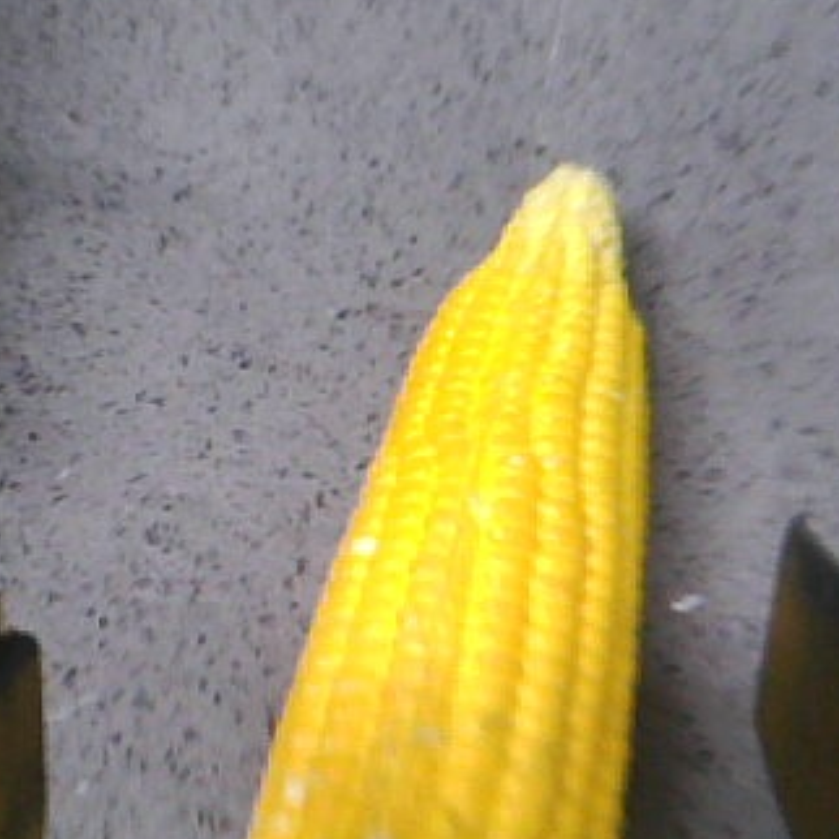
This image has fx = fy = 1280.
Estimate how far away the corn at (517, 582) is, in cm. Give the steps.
Actual span ≈ 4.8 cm
Edge pixels: (332, 564), (645, 595)
Span in pixels = √((645 − 332)² + (595 − 564)²) = 315 px
Distance from the camera = focal length × actual span / span in pixels = 1280 × 4.8 / 315 = 19.5 cm
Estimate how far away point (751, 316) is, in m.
0.250
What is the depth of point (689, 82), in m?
0.283
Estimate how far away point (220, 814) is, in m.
0.215
